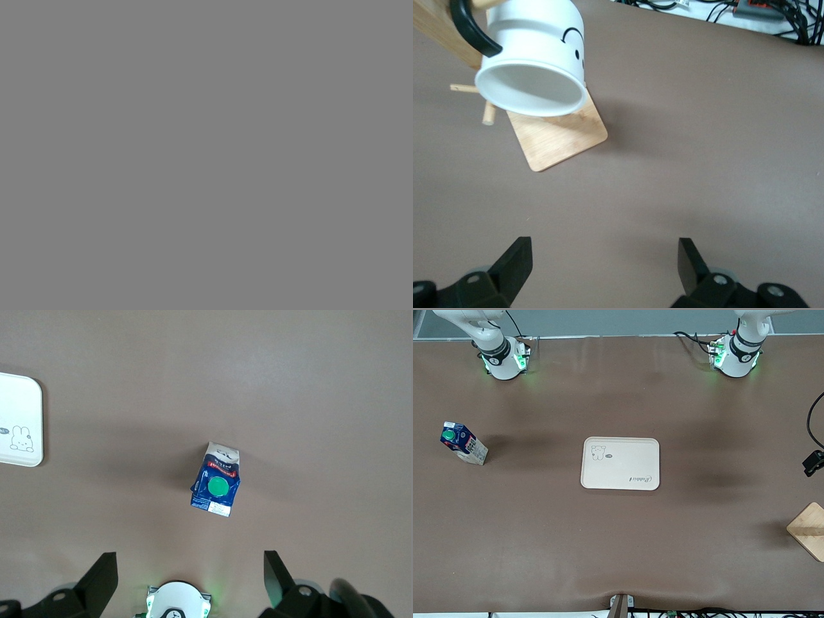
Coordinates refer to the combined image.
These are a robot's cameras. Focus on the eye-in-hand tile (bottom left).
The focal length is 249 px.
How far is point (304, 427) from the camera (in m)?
0.582
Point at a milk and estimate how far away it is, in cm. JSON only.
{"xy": [218, 482], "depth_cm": 41.5}
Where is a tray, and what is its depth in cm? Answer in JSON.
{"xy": [20, 419], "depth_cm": 60.5}
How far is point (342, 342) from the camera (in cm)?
52.9
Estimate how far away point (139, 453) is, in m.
0.618
